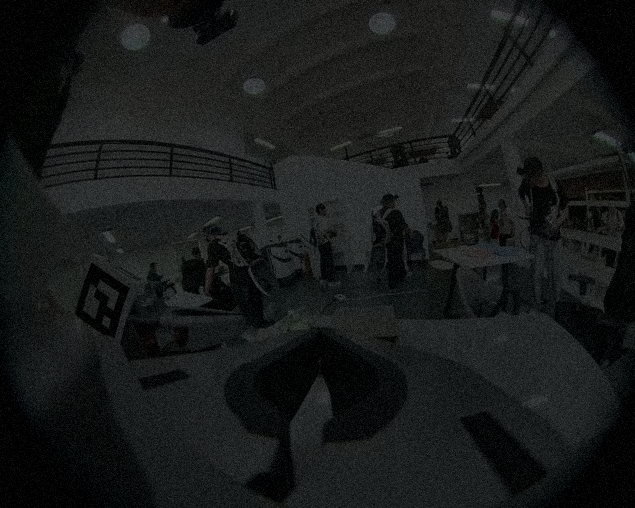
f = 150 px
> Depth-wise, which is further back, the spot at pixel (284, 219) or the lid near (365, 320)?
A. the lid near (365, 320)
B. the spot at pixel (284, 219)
B. the spot at pixel (284, 219)
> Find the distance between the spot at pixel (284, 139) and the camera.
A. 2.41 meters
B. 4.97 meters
B. 4.97 meters
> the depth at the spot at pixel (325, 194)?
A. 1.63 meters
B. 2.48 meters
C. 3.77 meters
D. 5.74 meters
C. 3.77 meters
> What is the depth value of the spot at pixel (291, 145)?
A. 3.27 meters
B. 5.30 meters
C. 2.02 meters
B. 5.30 meters
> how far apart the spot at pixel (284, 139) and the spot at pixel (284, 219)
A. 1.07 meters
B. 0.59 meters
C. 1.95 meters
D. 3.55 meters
D. 3.55 meters
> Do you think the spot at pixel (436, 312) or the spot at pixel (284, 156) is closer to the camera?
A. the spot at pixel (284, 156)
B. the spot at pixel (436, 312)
B. the spot at pixel (436, 312)
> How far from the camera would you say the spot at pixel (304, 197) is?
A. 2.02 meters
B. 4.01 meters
B. 4.01 meters
